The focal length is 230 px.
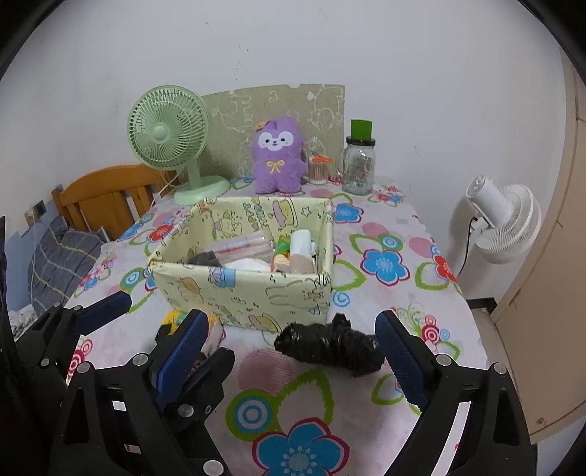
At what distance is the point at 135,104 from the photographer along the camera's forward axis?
1.133 ft

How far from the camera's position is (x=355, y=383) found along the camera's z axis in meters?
0.196

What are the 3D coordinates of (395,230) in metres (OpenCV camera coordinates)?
(0.203, -0.040, 0.408)

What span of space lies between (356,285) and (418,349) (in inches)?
9.24

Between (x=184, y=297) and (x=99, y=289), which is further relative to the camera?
(x=99, y=289)

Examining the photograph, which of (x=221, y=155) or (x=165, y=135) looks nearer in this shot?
(x=165, y=135)

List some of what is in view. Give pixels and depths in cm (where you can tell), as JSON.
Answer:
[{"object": "yellow cartoon-print fabric bin", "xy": [249, 289], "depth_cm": 20.1}, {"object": "white-and-tan roll", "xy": [302, 253], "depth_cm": 26.4}, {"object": "clear zip bag", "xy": [242, 244]}, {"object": "flowered tabletop", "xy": [388, 234], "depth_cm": 39.8}, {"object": "glass mason jar", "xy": [359, 165]}, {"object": "purple plush toy", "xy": [278, 161], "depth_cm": 52.6}]

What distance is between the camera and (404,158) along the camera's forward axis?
1.941 ft

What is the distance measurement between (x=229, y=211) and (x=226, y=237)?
0.160 feet

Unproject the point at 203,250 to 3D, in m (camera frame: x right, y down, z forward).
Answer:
(-0.127, 0.000, 0.310)

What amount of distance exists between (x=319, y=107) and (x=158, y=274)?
1.908 feet

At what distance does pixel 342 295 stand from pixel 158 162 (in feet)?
1.644

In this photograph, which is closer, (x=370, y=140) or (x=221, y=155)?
(x=370, y=140)

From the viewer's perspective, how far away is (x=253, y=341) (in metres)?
0.243

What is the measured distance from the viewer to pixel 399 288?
0.966ft

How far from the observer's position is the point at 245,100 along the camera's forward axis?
538 mm

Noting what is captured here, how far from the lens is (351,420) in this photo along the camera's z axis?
0.164 meters

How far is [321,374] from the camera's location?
208 millimetres
